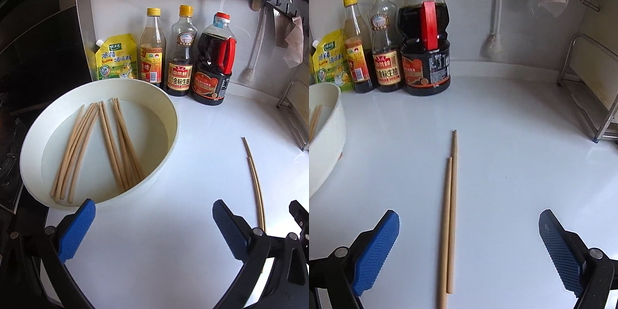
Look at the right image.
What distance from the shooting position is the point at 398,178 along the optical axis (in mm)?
254

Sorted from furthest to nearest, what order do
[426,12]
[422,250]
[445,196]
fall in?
[426,12], [445,196], [422,250]

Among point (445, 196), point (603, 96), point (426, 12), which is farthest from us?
point (603, 96)

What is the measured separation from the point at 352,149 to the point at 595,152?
1.424 feet

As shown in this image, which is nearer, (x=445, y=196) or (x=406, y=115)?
(x=445, y=196)

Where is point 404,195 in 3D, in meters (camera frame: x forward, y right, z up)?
(0.237, -0.077, -0.053)

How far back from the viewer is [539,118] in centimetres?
34.9

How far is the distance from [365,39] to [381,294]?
45.7 centimetres

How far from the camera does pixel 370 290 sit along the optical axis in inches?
6.04

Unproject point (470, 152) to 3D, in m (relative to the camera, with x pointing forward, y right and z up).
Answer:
(0.287, 0.011, 0.002)

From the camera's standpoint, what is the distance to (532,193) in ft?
0.797

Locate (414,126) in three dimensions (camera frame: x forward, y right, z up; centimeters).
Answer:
(32.4, -8.5, 4.9)

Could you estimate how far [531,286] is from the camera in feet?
0.536

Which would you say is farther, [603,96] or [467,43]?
[467,43]

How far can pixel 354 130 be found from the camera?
1.054 feet

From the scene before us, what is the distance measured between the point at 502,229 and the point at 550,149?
16.4 centimetres

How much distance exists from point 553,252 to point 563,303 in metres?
0.147

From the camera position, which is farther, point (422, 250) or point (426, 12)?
point (426, 12)

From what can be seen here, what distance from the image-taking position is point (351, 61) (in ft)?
1.111

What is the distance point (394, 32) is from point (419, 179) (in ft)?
0.988

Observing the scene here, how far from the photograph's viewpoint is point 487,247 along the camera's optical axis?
196 millimetres

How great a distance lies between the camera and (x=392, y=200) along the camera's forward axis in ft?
0.761

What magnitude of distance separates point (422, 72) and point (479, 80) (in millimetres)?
149
